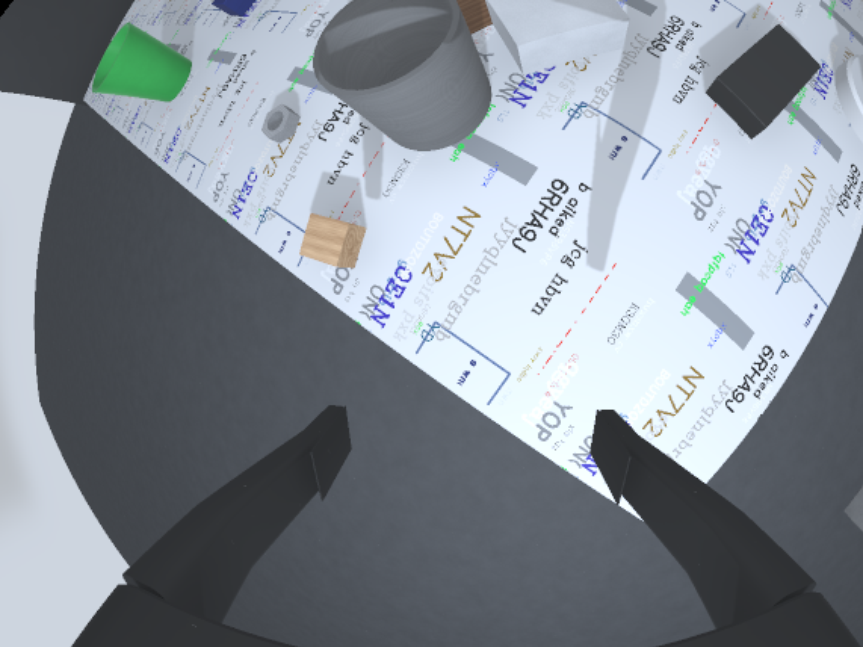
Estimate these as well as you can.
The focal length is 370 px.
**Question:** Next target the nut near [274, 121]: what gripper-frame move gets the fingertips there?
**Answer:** Left: 6.0 inches, up: 7.4 inches, forward: 4.7 inches.

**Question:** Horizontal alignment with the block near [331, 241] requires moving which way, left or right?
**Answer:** Left.

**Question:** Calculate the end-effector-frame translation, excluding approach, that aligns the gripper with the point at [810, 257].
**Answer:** Right: 8.5 inches, up: 3.6 inches.

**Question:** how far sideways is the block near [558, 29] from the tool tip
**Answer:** Right: 1.9 inches.

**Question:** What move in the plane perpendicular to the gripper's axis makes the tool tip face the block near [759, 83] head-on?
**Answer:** Right: 6.7 inches, up: 7.7 inches.

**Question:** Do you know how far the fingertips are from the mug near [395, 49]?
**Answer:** 8.9 inches.

